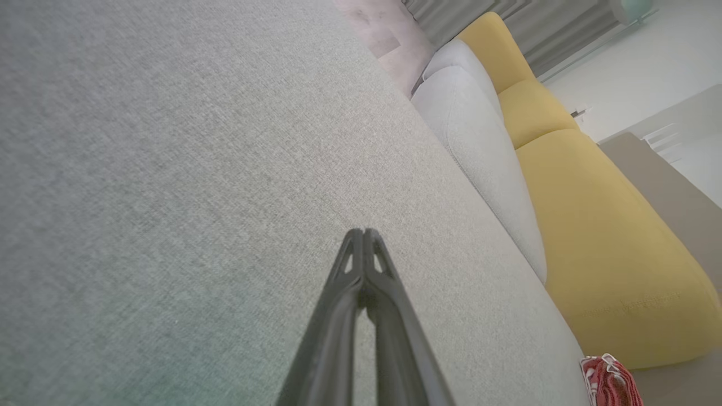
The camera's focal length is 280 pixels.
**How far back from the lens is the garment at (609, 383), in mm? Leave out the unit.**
429

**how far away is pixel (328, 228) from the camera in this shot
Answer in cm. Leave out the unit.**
17

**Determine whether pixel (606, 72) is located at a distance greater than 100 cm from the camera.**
Yes

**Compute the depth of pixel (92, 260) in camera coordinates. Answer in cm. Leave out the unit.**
10

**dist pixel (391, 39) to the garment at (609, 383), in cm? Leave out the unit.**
219

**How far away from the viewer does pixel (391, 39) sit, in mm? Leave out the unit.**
1971

